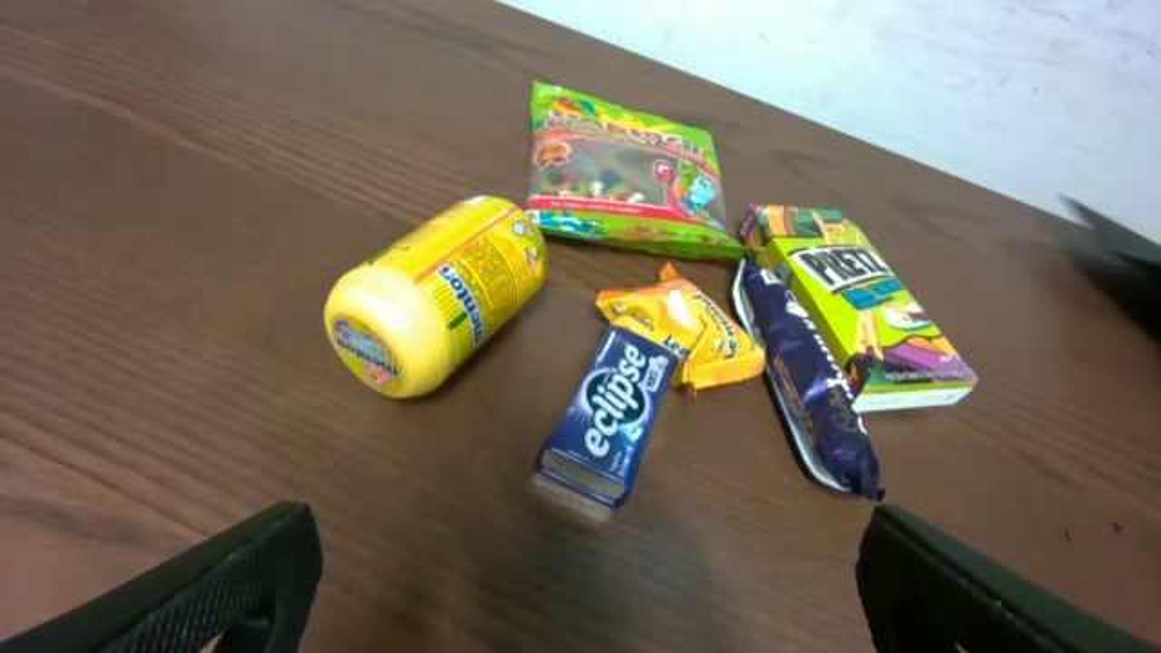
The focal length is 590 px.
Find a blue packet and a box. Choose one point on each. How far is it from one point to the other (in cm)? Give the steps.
Blue packet: pixel (594, 447), depth ~ 23.6 cm
Box: pixel (909, 372), depth ~ 30.3 cm
Difference across the image ~ 16.6 cm
Depth difference = 30.3 - 23.6 = 6.7 cm
Total distance = sqrt(difference across the image**2 + depth difference**2) = sqrt(16.6**2 + 6.7**2) = 17.9 cm
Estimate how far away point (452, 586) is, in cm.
20.9
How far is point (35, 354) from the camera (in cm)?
22.7
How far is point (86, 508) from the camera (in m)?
0.197
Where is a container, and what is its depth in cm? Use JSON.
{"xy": [421, 305], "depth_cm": 22.2}
